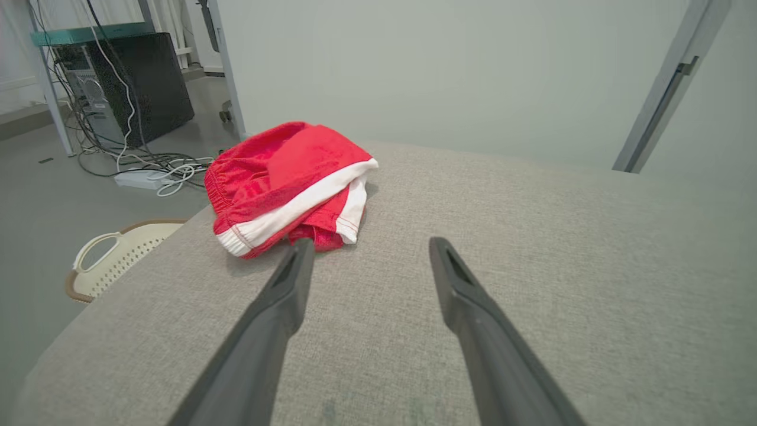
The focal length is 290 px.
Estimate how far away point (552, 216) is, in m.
0.280
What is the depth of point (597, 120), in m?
0.596
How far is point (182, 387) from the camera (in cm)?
16.6
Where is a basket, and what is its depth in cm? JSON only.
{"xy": [118, 255], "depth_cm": 62.1}
